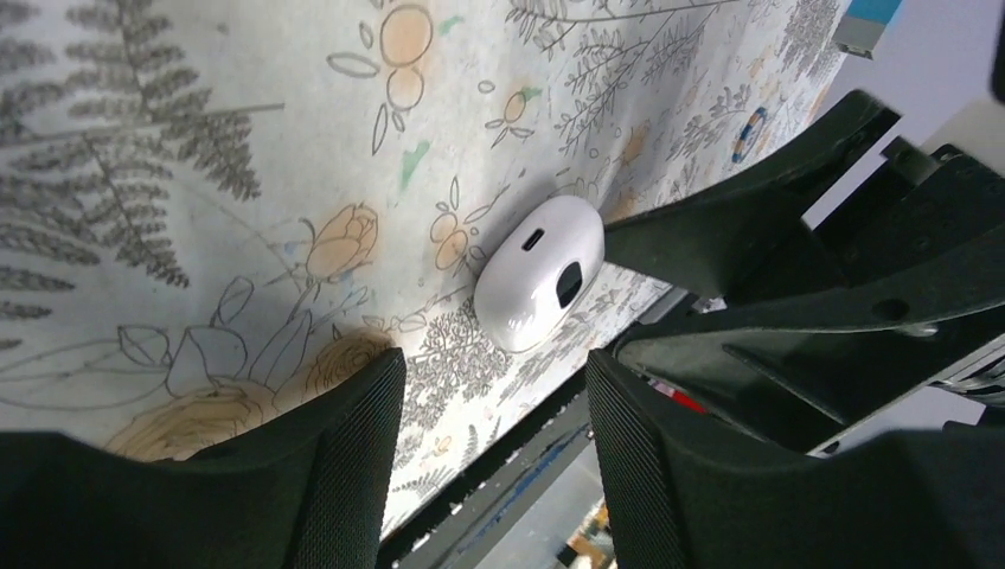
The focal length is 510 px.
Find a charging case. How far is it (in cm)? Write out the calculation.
Location: (542, 267)
Edges: (488, 335), (592, 208)
Size in pixels = sqrt((592 - 488)^2 + (335 - 208)^2) = 164 px
Real size ≈ 5.3 cm
Distance = focal length * real size / size in pixels = 510 * 5.3 / 164 = 16.5 cm
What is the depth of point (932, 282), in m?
0.142
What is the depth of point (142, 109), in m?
0.069
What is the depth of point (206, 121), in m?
0.076
